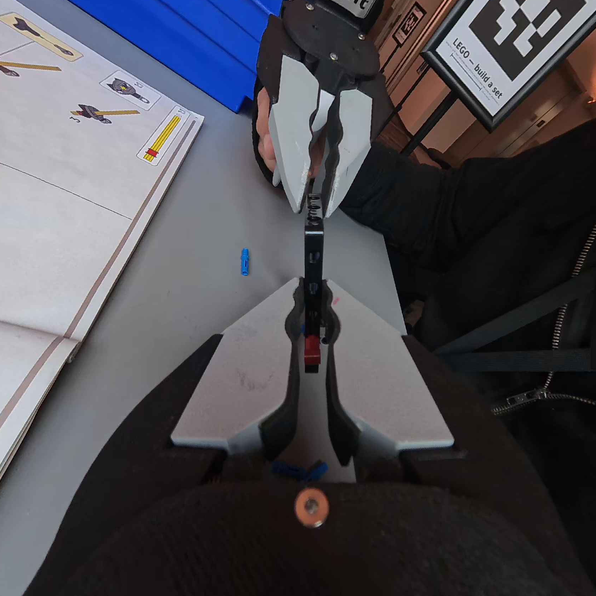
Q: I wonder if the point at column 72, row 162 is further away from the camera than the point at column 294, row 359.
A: yep
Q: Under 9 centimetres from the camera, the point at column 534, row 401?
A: nope
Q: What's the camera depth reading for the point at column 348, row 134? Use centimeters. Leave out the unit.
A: 18.1
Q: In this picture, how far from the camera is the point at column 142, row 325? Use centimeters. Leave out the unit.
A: 15.5
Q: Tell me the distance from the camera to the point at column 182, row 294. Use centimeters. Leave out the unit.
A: 17.8
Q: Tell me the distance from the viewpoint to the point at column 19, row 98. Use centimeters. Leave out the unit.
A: 19.3
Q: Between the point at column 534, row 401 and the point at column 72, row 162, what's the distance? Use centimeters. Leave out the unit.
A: 37.6
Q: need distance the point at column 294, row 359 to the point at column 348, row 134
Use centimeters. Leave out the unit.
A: 15.7
